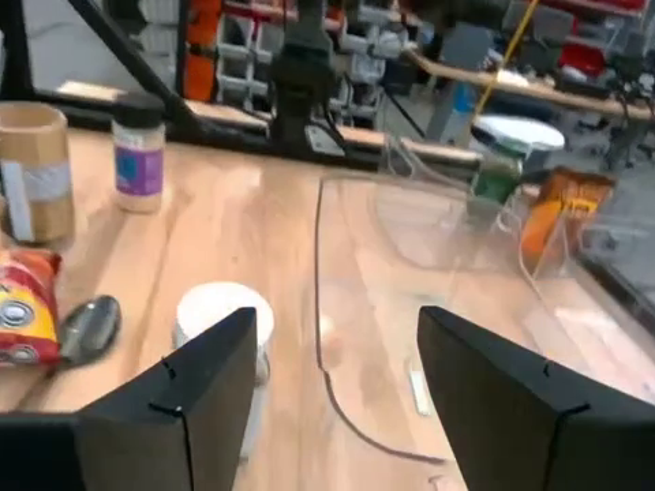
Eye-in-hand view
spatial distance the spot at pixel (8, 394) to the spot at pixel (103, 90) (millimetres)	583
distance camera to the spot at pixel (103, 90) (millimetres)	685
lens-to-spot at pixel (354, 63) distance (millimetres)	2131
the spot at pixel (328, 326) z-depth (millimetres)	370
